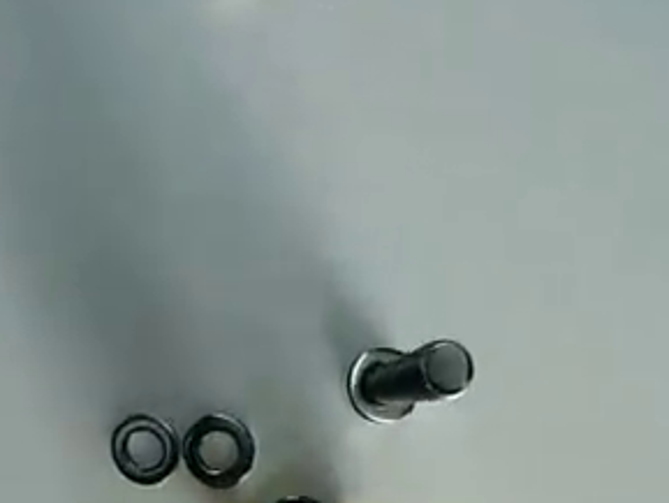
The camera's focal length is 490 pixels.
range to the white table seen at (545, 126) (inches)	6
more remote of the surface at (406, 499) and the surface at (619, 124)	surface at (619, 124)
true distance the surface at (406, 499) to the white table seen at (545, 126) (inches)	5
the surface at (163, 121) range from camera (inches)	6
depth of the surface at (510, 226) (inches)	6
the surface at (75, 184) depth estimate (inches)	6
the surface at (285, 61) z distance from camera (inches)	6
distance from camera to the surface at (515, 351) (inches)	5
